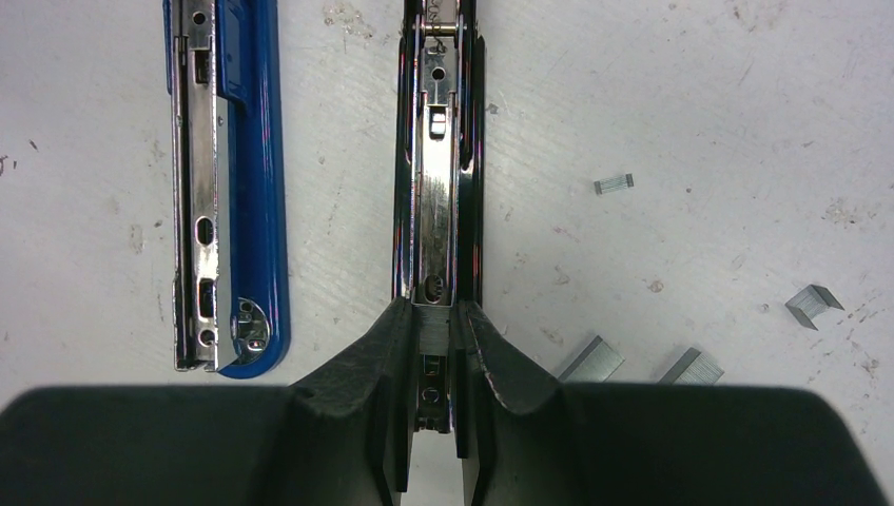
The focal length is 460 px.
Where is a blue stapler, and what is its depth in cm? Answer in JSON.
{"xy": [231, 276], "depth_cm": 16.5}
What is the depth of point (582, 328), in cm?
18.2
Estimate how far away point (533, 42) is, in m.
0.172
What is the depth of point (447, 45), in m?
0.151
